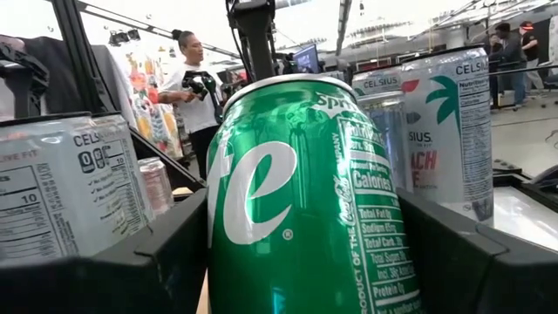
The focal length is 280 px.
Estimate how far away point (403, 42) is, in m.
4.112
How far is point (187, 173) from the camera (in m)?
0.558
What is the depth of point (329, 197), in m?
0.076
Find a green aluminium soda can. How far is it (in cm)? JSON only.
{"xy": [310, 256], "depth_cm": 7.0}
